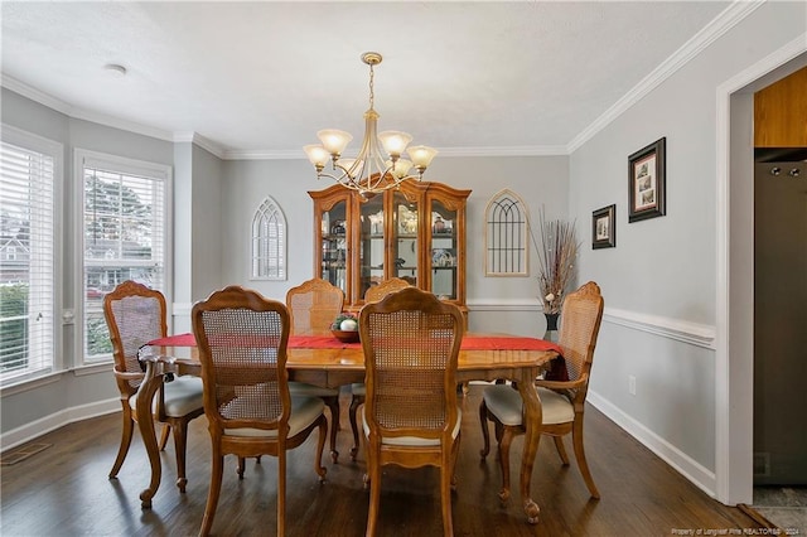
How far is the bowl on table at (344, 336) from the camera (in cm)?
236.4
